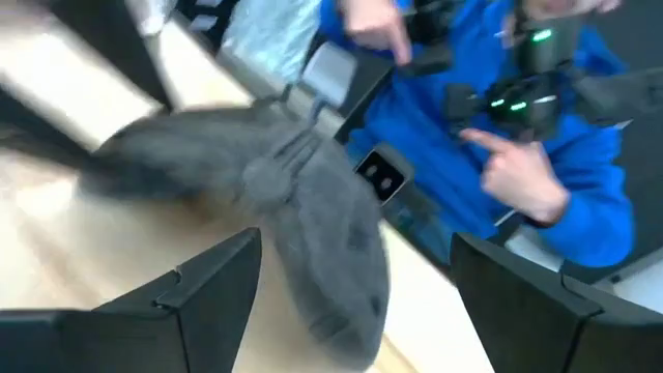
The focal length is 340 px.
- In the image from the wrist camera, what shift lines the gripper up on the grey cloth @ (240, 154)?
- 4.7 centimetres left and 2.3 centimetres up.
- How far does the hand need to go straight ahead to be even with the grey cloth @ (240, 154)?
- Around 3.1 centimetres.
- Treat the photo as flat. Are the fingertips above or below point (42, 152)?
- Below.
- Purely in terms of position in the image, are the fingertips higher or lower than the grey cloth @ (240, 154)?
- Lower.
